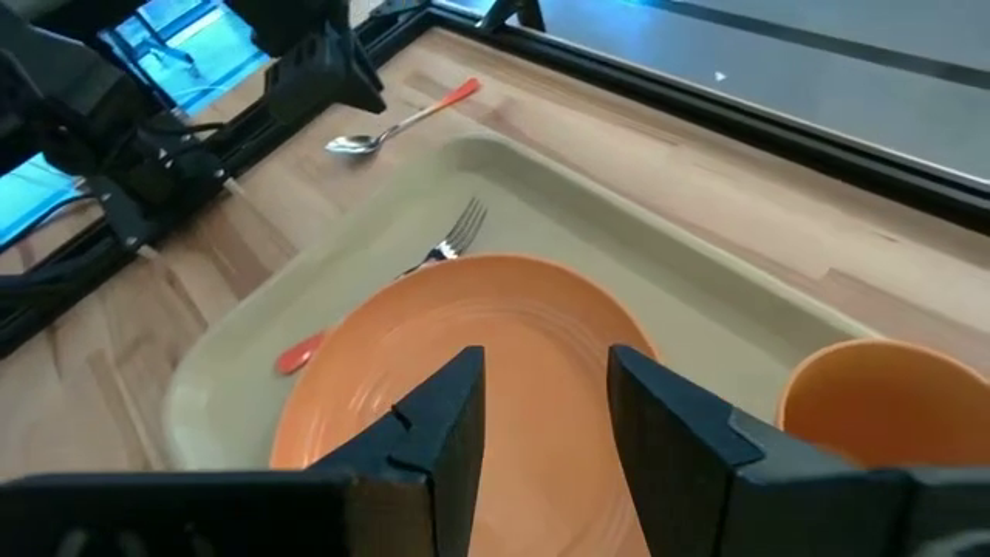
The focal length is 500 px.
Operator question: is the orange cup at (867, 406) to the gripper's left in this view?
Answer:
No.
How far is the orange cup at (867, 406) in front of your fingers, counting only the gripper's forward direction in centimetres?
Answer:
9.2
